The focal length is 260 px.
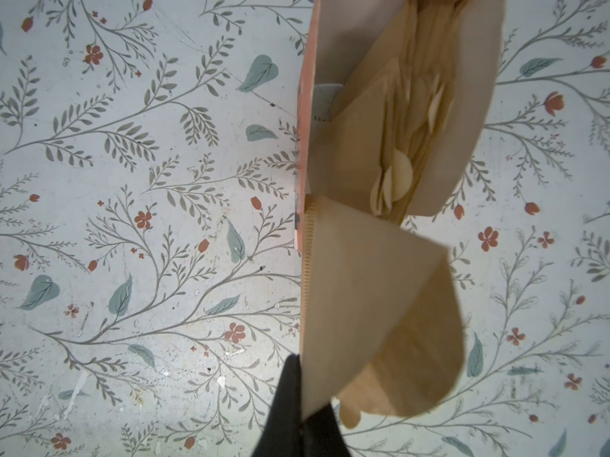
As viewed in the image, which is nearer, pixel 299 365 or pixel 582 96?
pixel 299 365

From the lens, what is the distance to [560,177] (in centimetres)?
19.9

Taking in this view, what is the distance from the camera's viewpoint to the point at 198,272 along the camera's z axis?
0.20 metres

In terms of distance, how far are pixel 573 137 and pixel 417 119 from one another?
0.642 ft

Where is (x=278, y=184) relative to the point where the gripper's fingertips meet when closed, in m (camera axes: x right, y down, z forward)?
(-0.019, -0.079, 0.098)

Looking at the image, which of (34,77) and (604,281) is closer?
(34,77)

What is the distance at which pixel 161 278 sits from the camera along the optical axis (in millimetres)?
198

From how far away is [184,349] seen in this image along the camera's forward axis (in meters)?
0.20

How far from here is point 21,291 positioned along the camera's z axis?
0.20 m

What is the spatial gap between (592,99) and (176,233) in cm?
32.9

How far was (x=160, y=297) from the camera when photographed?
0.20m

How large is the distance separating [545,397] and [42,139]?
437 mm

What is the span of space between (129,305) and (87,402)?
8.4 centimetres

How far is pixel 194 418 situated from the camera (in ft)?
0.69

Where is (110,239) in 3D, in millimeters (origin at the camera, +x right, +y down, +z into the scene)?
(-148, 8, 194)

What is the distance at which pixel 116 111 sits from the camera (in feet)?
0.60

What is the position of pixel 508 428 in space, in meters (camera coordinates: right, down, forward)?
(0.169, 0.156, 0.219)

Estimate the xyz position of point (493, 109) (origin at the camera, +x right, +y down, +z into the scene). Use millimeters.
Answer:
(142, -85, 192)

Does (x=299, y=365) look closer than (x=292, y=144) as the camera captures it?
Yes

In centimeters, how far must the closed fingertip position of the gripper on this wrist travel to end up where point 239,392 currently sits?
14.6

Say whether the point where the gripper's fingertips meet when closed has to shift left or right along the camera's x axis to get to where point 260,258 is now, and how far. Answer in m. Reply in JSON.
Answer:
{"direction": "left", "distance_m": 0.033}

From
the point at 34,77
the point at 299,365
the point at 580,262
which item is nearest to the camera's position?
the point at 299,365

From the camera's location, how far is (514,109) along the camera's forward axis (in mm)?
193

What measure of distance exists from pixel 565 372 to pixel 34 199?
0.44 m

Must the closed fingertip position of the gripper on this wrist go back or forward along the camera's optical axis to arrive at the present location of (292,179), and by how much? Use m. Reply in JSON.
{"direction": "forward", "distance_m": 0.098}

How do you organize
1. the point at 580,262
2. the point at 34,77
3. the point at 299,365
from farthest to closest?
the point at 580,262 > the point at 34,77 > the point at 299,365
